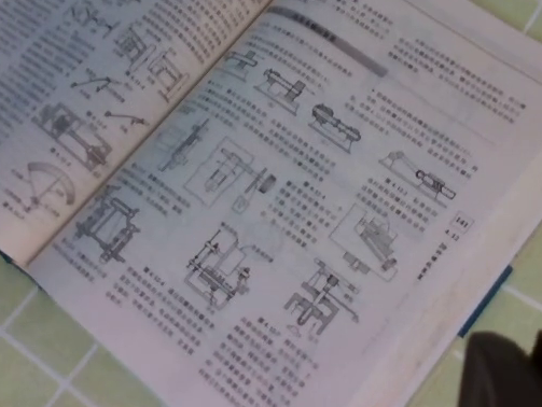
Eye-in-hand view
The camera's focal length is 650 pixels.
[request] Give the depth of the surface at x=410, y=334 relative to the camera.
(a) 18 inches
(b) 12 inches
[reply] (b) 12 inches
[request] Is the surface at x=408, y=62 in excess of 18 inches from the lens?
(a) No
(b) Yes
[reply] (a) No
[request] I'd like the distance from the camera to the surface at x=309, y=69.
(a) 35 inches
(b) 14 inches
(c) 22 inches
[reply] (b) 14 inches
